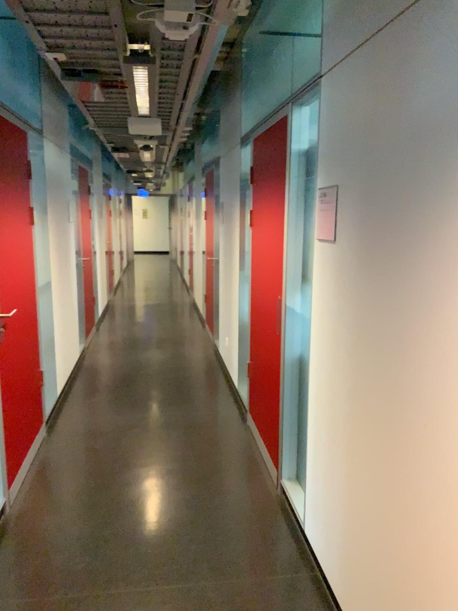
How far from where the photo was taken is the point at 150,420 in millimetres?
3967

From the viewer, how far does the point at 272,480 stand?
3.05m

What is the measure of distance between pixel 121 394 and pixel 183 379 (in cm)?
66

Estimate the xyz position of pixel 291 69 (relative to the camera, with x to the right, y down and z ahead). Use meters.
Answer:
(0.49, -1.77, 3.95)

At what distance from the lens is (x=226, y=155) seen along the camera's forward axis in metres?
4.47

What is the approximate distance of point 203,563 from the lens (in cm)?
235

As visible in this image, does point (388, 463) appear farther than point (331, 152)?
No

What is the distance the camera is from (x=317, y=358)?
86.5 inches

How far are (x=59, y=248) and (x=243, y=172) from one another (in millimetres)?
1652

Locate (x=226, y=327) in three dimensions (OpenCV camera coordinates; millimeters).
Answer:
(-13, 259, 4691)

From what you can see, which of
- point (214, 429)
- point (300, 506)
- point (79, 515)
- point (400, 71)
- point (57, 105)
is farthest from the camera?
point (57, 105)

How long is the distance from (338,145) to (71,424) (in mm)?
2967

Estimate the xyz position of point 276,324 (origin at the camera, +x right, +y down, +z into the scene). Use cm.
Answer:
(29, 16, 307)

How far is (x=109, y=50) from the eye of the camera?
2.29 m

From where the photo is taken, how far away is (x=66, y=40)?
7.28ft

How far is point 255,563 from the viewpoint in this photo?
2.35 metres

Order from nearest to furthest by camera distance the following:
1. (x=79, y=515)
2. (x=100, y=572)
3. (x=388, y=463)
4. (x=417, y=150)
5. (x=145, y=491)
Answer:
(x=417, y=150) → (x=388, y=463) → (x=100, y=572) → (x=79, y=515) → (x=145, y=491)

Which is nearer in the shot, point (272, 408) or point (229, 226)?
point (272, 408)

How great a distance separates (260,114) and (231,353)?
6.68ft

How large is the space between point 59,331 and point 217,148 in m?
2.21

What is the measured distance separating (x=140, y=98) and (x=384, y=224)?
2136 mm

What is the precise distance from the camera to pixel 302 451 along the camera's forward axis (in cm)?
246

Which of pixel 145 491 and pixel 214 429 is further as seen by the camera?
pixel 214 429
